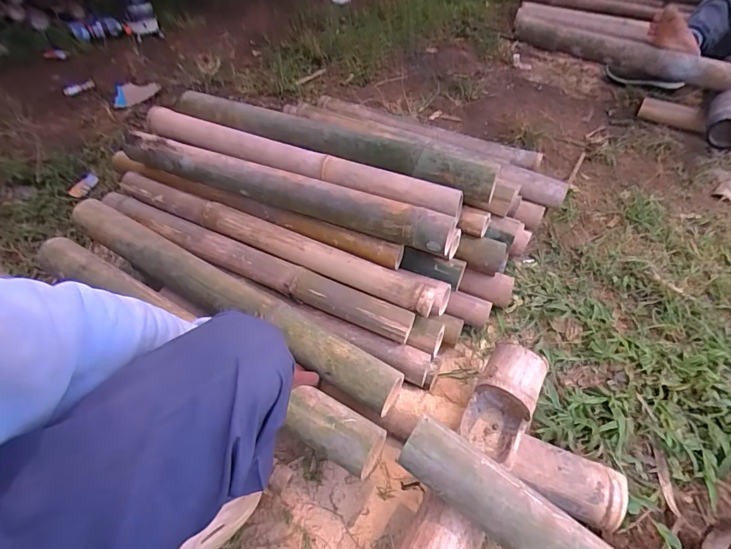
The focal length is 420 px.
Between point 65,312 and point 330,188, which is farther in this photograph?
point 330,188

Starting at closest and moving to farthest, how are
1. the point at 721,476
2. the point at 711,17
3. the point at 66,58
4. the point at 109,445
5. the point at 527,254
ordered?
1. the point at 109,445
2. the point at 721,476
3. the point at 527,254
4. the point at 711,17
5. the point at 66,58

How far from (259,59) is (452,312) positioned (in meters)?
1.368

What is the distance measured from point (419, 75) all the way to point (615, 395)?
3.914 feet

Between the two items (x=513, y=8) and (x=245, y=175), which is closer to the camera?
(x=245, y=175)

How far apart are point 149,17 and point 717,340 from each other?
7.118 feet

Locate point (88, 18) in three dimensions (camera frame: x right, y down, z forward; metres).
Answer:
(-1.111, -1.024, 1.681)

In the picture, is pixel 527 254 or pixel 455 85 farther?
pixel 455 85

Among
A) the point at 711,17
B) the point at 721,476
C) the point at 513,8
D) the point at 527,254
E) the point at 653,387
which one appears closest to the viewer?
the point at 721,476

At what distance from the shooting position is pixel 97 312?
0.396m

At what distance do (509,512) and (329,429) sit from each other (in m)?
0.248

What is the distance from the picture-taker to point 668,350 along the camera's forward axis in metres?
0.863

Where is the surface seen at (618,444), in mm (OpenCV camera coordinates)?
(447, 301, 741)

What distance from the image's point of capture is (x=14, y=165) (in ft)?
3.830

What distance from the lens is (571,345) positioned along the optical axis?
0.877m

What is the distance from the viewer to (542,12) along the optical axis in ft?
5.344

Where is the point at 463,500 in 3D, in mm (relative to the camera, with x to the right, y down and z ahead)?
(114, 263, 487)

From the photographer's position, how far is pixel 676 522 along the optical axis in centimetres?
66.3

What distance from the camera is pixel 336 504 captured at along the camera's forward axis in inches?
26.24

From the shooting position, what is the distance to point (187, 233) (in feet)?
2.674

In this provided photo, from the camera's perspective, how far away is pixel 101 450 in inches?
13.57

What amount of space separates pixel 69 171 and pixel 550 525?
4.419 feet

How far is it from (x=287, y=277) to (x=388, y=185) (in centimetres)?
24.7
